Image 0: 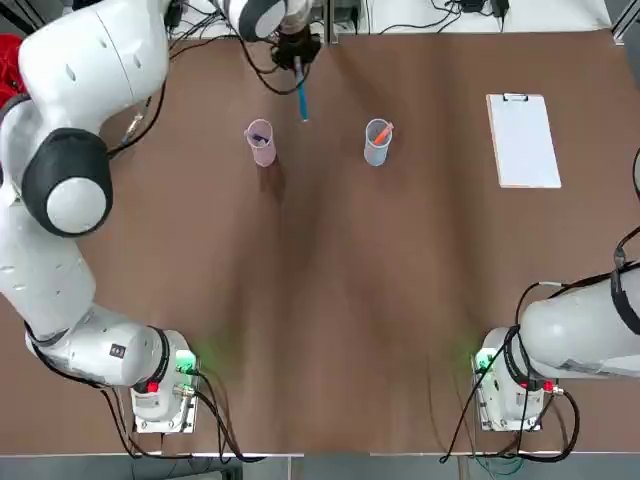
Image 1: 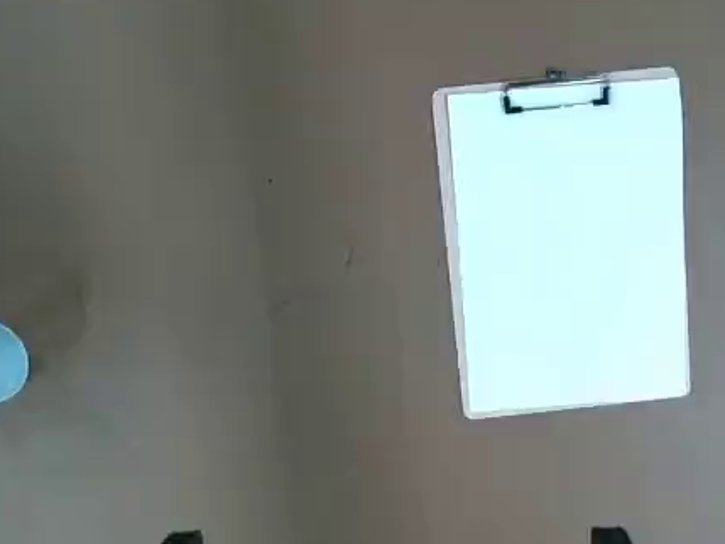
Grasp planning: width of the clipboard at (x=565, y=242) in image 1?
22.4 cm

